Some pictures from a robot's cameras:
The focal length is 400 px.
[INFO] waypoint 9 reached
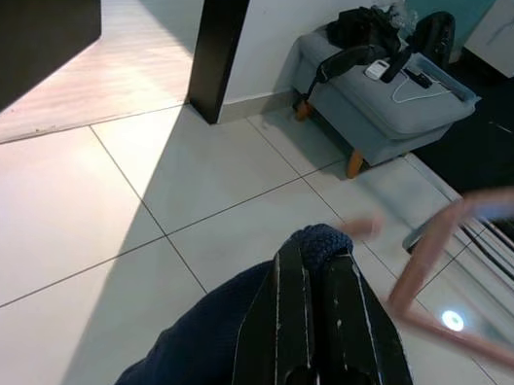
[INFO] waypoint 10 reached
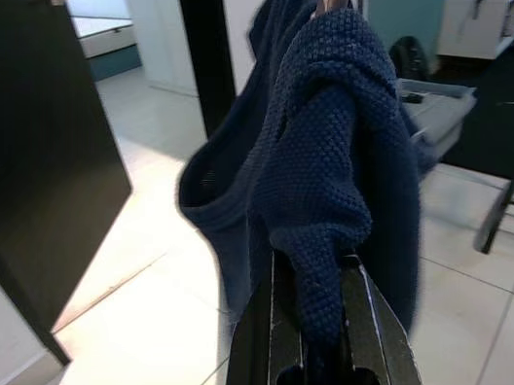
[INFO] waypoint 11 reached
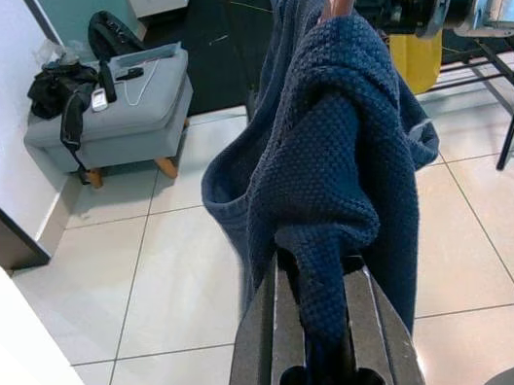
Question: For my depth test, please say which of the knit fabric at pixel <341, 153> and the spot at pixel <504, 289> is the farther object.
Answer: The spot at pixel <504, 289>

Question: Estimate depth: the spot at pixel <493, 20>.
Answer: 13.3 inches

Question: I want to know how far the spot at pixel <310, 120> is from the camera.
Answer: 3.3 inches

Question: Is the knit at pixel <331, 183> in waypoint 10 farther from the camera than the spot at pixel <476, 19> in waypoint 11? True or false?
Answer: False

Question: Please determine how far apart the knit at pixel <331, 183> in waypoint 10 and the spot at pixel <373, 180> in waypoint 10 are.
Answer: 0.7 inches

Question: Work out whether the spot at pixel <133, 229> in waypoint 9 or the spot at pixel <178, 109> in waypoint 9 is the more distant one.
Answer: The spot at pixel <178, 109> in waypoint 9

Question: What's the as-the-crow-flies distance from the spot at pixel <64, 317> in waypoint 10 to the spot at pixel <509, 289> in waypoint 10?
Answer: 49.9 inches

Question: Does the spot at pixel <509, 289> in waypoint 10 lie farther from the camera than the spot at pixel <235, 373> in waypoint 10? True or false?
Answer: True

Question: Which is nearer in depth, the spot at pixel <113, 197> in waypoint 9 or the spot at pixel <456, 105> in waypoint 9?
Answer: The spot at pixel <113, 197> in waypoint 9

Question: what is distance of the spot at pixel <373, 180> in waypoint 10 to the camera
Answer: 3.5 inches

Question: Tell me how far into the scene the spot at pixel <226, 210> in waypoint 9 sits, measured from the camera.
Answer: 45.4 inches

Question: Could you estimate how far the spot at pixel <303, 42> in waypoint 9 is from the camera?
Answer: 51.2 inches

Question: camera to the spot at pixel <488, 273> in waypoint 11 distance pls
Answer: 40.5 inches

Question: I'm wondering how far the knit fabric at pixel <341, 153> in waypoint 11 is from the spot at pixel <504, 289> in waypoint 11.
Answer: 44.6 inches

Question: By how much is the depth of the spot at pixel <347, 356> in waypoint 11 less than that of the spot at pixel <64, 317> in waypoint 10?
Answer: 41.4 inches

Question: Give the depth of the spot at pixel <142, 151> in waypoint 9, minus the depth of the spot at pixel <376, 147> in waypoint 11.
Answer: 43.3 inches

